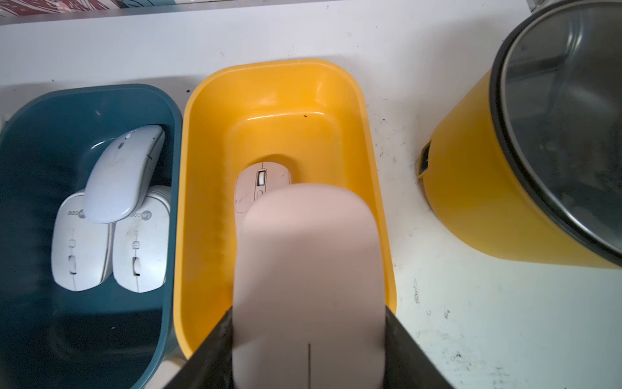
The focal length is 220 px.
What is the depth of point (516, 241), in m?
0.16
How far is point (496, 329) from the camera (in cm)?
21.3
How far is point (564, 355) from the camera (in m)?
0.21
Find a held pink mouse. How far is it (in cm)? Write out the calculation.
Pixel: (306, 256)
Edge pixels: (233, 286), (383, 286)
Apparent size = 383 - 233 = 150 px
True size ≈ 5.4 cm
Depth = focal length · true size / apparent size = 220 · 5.4 / 150 = 7.9 cm
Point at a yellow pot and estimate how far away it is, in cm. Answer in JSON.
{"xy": [488, 202], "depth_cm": 15.6}
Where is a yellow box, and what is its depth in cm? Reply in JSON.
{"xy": [208, 169], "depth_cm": 21.7}
